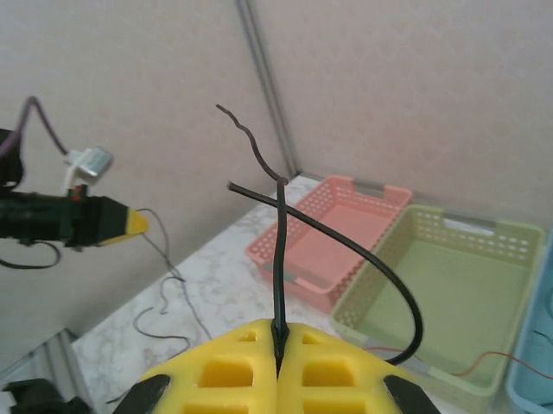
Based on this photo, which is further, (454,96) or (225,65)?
(225,65)

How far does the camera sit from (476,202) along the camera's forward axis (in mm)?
658

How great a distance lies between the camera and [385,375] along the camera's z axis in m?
0.064

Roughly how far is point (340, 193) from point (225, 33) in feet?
1.538

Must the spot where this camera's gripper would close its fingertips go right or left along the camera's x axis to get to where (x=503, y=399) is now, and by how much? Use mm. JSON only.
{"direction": "right", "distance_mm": 273}

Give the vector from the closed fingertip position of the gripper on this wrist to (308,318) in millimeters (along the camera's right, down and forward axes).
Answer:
(55, 156, 503)

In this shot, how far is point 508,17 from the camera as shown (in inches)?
17.84

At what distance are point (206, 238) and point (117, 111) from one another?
39.5 cm

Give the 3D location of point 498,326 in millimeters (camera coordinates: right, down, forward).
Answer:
(317, 168, 484)

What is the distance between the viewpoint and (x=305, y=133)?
36.89 inches

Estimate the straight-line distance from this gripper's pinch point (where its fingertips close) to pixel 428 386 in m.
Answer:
0.426

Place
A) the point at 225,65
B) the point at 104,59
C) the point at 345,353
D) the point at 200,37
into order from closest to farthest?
the point at 345,353, the point at 104,59, the point at 200,37, the point at 225,65

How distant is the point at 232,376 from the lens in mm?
73

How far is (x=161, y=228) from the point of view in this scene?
844mm

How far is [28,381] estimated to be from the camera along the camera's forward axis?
0.478 m

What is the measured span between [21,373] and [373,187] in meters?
0.820

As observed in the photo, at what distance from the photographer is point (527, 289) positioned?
43.1 centimetres

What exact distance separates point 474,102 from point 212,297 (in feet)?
1.967

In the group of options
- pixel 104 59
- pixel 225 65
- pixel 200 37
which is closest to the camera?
pixel 104 59

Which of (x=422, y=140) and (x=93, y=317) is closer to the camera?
(x=422, y=140)

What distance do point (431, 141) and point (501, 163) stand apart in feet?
0.413

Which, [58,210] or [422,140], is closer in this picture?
[58,210]

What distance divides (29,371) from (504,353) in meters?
0.833

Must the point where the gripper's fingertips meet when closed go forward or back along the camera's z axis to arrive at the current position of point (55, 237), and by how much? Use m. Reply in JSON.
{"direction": "forward", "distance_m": 0.304}

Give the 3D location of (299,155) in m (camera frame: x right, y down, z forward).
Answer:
(0.068, -0.162, 1.021)

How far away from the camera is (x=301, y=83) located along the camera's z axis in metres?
0.831

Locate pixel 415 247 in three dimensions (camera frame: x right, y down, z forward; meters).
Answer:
(0.265, 0.072, 0.650)
